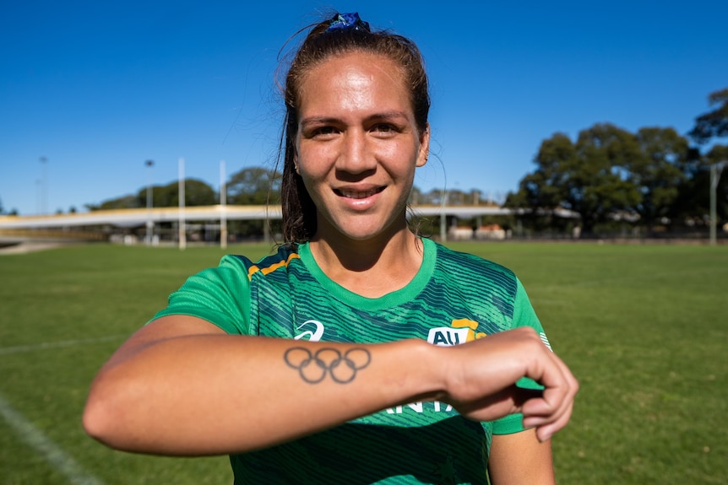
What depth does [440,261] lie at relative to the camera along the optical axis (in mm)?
1790

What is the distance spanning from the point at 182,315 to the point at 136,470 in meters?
3.64

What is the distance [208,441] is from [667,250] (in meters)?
42.2

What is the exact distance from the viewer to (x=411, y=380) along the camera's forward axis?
0.96m

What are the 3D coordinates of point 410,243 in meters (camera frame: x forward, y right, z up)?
(1.85, 0.15, 0.00)

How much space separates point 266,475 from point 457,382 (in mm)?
727

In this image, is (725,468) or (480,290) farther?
(725,468)

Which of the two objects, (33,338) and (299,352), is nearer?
(299,352)

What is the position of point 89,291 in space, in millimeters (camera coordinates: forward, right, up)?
(16766, -7857, -1400)

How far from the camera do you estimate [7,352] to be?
27.3ft

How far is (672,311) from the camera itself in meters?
11.6

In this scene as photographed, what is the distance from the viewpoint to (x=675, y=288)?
15.7m

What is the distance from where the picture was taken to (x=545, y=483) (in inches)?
64.3

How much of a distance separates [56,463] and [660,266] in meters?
23.9

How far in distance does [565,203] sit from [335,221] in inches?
2818

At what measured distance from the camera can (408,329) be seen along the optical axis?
1.59 metres

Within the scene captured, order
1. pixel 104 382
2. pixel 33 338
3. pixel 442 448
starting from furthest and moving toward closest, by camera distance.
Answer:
pixel 33 338, pixel 442 448, pixel 104 382

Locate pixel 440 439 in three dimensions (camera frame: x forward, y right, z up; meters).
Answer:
(1.52, 0.20, -0.51)

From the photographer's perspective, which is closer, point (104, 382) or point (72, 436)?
point (104, 382)

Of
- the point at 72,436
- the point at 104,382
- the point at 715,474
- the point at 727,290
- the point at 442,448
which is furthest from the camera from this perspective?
the point at 727,290

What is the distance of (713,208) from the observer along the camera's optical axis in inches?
1890

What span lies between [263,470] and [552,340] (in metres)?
7.95

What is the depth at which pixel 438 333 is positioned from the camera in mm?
1599
